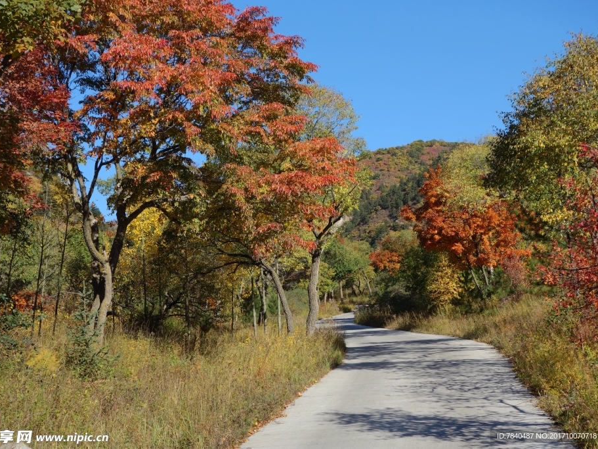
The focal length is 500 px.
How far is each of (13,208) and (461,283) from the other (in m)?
23.4

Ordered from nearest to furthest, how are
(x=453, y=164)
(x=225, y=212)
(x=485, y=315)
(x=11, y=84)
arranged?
(x=11, y=84)
(x=225, y=212)
(x=485, y=315)
(x=453, y=164)

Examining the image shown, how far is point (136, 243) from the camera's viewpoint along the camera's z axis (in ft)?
88.2

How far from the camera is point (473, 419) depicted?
278 inches

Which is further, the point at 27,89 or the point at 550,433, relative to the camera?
the point at 27,89

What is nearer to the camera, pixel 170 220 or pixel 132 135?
pixel 132 135

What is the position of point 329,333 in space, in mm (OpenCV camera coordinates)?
(1013, 3644, 16566)

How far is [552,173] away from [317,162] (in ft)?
22.8

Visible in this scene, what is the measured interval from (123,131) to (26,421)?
621 cm

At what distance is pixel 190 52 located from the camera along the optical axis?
11.7 metres

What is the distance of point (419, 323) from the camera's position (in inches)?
1104

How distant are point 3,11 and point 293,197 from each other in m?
6.84

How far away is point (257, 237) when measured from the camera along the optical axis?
11.9 meters

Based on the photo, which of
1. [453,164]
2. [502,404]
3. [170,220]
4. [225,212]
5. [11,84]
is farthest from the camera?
[453,164]

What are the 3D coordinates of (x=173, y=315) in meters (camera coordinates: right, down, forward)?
(-4.62, 3.34, 18.35)

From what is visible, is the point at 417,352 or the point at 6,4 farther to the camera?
the point at 417,352

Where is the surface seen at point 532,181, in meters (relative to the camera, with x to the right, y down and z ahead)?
(6.82, -1.25, 14.40)

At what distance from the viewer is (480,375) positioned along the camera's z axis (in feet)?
35.1

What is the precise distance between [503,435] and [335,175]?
724 centimetres

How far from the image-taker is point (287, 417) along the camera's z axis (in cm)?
814

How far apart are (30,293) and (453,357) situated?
65.0 feet

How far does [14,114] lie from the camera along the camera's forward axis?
32.4ft

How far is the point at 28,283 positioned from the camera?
27.2m
